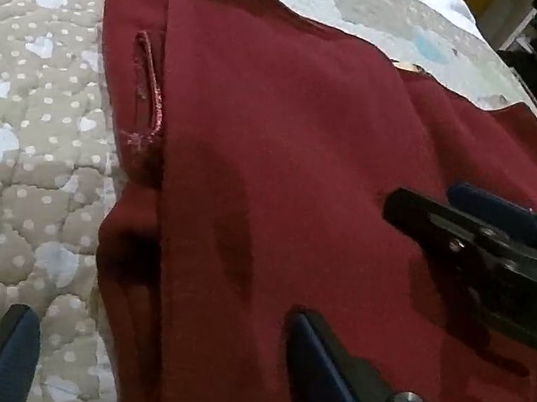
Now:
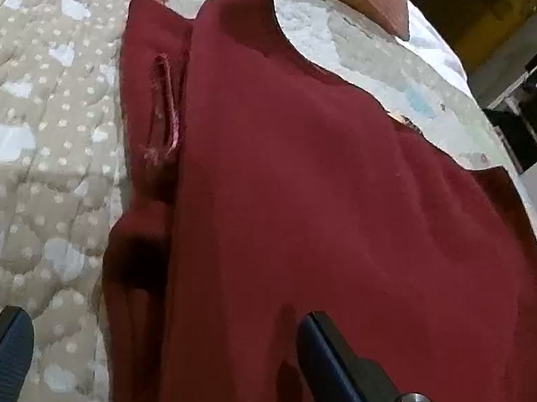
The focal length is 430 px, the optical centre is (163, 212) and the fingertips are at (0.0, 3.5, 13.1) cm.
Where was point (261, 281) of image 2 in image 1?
[270, 261]
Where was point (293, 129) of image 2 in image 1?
[294, 90]
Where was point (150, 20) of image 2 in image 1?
out of view
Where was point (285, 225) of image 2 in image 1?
[294, 195]
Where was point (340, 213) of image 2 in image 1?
[355, 174]
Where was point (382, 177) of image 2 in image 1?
[394, 131]
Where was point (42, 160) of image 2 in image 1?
[27, 160]
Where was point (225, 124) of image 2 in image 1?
[215, 93]
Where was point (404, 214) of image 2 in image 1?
[421, 168]
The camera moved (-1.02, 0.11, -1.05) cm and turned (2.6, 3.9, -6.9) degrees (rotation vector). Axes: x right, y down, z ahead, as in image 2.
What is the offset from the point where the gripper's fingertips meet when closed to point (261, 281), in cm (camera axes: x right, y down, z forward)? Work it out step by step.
Match in image 1: (270, 261)
Lens distortion: small
Without the rotation = (270, 261) rotated by (-2.6, -3.9, 6.9) degrees = (232, 291)
Disparity in x = 232 − 261 = -29 px
Pixels from centre = 232 − 163 = 69 px
Depth = (focal length × move right − pixels from centre × move ahead) ÷ disparity = (430 × (-1.02) − 69 × (-1.05)) ÷ (-29) = (-438.6 − (-72.45)) ÷ (-29) = -366.15 ÷ (-29) = 12.6 cm
Right of the camera = (x − centre x) × depth ÷ focal length = (261 − 163) × 12.6 ÷ 430 = 2.9 cm
Down from the camera = (y − centre y) × depth ÷ focal length = (281 − 212) × 12.6 ÷ 430 = 2.0 cm
From the fingertips = (right, down, depth) − fingertips = (2.9, 2.0, 12.6) − (0.0, 3.5, 13.1) = (2.9, -1.5, -0.5) cm
If I closed now, would that point be between the fingertips? maybe
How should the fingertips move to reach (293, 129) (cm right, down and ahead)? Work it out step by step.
Match in image 1: (294, 90)
Lens distortion: too large to triangulate
Estimated depth ≈ 17.4 cm
Right of the camera ≈ 5.5 cm
Down from the camera ≈ -3.6 cm
From the fingertips = (right, down, depth) − fingertips = (5.5, -3.6, 17.4) − (0.0, 3.5, 13.1) = (5.5, -7.1, 4.3) cm
If I closed now, would that point be between the fingertips? no
